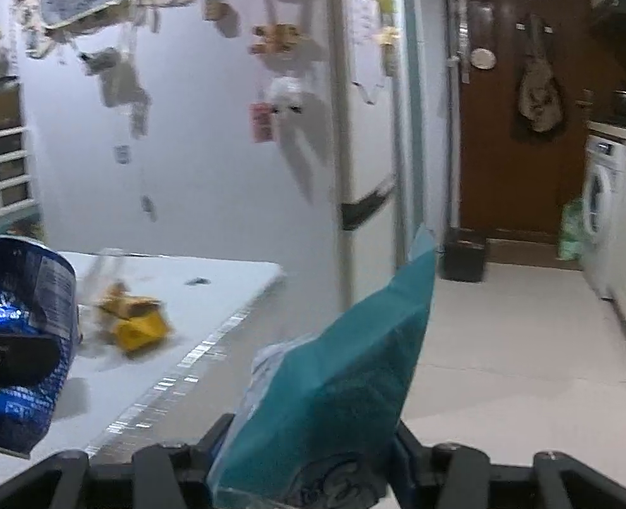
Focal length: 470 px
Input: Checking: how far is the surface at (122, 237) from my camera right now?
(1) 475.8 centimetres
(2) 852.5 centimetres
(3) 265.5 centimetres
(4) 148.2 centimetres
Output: 4
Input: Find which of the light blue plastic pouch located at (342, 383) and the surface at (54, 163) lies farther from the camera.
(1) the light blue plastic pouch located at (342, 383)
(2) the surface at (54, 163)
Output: 2
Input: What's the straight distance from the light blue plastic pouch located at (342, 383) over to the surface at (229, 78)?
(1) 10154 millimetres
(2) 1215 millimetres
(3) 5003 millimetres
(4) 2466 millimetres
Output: 2
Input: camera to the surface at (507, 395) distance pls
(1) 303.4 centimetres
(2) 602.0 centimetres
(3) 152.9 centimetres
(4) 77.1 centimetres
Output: 3
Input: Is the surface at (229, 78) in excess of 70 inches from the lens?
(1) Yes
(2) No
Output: 2
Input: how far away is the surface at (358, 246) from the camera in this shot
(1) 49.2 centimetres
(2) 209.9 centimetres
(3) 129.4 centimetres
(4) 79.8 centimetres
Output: 3
